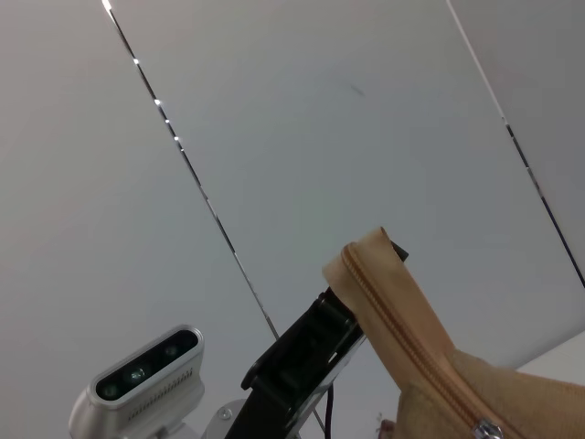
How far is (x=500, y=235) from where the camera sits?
0.738 metres

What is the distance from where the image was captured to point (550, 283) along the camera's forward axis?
74.5 cm

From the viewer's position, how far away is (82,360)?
2.247 ft

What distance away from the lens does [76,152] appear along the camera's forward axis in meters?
0.680

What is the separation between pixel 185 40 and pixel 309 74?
0.526ft

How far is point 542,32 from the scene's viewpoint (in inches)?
26.67

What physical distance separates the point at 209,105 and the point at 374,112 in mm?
211

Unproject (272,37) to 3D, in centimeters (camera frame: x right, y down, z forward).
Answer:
(-3.3, -23.2, 70.5)

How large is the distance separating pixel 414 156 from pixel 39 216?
0.475 metres

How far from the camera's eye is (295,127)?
710 millimetres

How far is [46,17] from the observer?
67.3cm

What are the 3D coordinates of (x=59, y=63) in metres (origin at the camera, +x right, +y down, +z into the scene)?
(-0.289, -0.190, 0.676)

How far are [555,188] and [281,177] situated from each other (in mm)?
357

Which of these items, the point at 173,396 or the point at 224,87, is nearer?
the point at 173,396

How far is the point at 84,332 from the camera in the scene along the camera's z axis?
685 millimetres

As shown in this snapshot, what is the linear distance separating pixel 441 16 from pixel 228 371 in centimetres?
53.4

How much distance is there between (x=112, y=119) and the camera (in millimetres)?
684

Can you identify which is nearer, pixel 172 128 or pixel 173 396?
pixel 173 396

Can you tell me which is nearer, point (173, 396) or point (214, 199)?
point (173, 396)

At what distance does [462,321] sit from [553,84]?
0.320m

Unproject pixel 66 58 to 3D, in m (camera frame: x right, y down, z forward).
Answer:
(-0.281, -0.196, 0.677)
